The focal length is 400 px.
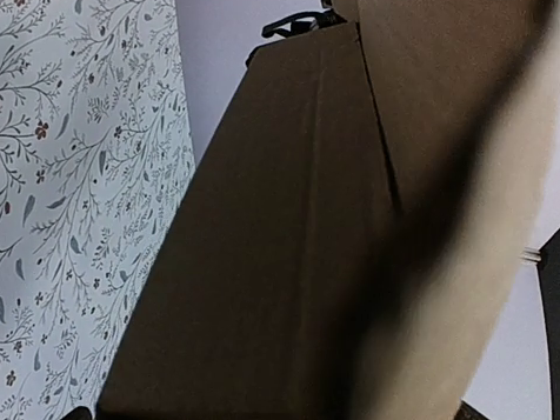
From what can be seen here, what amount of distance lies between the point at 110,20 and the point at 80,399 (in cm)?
50.9

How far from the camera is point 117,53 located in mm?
440

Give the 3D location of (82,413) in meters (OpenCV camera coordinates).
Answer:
(-0.049, 0.051, 0.083)

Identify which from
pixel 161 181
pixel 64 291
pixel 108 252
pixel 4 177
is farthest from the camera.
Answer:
pixel 161 181

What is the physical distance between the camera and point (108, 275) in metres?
0.54

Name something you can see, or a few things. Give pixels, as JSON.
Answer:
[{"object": "box", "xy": [273, 273]}]

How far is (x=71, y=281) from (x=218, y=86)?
1.561 feet

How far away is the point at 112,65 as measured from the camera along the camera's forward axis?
1.436ft

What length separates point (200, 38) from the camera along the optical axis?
66.3cm

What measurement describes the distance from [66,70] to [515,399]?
1078mm

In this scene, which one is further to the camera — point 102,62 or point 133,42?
point 133,42

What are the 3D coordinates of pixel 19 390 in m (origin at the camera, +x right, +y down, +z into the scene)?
(-0.279, 0.192, 0.338)

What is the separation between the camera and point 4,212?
29.8 centimetres

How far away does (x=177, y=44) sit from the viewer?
0.62 m

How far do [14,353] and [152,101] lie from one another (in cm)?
40.9

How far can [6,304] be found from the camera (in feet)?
1.03

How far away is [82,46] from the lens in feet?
1.20

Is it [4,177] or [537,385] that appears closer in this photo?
[4,177]
